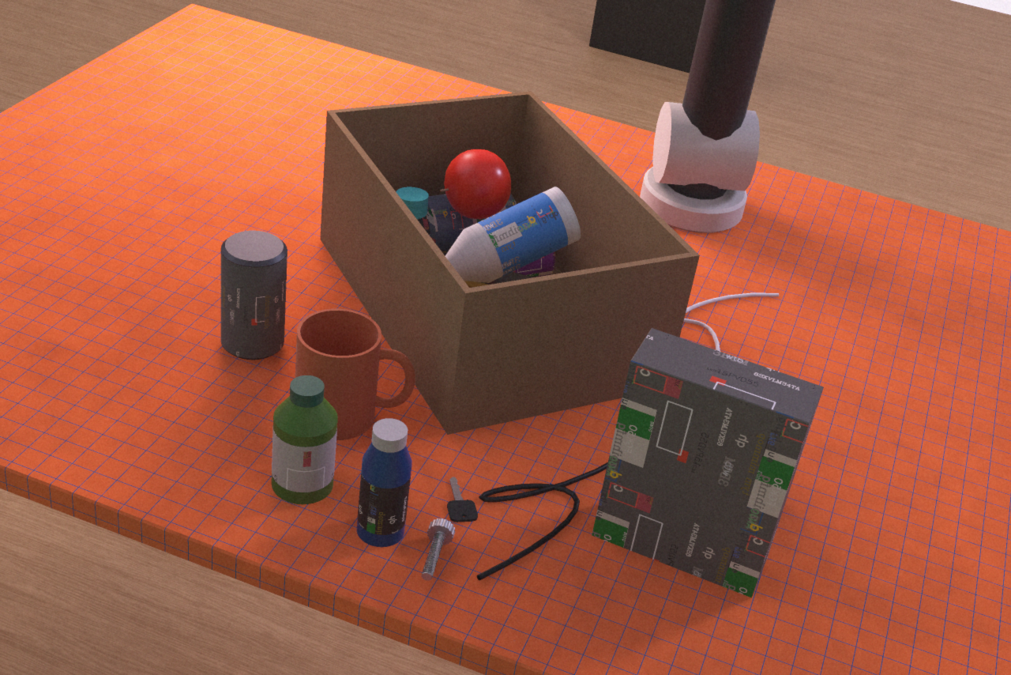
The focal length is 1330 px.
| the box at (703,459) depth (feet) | 3.7 |
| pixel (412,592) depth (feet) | 3.8 |
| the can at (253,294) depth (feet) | 4.4 |
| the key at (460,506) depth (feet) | 4.1 |
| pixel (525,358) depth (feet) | 4.3 |
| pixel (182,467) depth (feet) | 4.1 |
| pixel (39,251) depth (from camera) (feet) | 4.9 |
